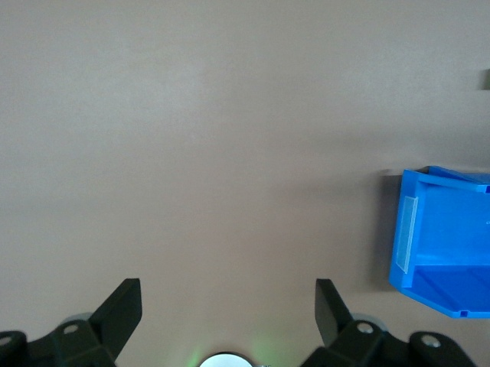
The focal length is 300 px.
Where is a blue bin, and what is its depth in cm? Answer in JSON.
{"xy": [441, 248], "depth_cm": 63.0}
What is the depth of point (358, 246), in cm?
62.8
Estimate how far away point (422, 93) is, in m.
0.550
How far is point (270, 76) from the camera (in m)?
0.549
